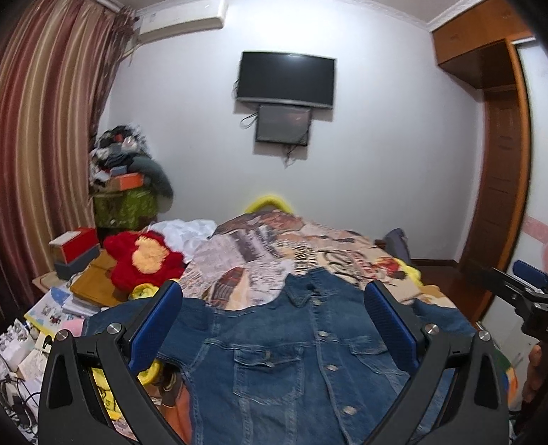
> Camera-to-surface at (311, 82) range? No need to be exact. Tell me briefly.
Close to 1.4 m.
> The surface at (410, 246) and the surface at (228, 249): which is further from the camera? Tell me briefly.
The surface at (410, 246), it's more distant.
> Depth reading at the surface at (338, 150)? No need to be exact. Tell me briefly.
Depth: 1.6 m.
